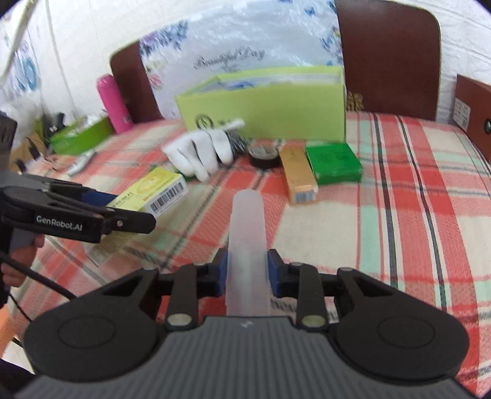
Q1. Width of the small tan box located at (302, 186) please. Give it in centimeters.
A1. 3.1 cm.

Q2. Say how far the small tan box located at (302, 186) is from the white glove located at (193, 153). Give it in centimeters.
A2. 15.5 cm.

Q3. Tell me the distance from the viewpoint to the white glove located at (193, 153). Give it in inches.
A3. 11.7 in.

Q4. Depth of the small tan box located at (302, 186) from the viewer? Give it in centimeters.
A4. 22.7 cm.

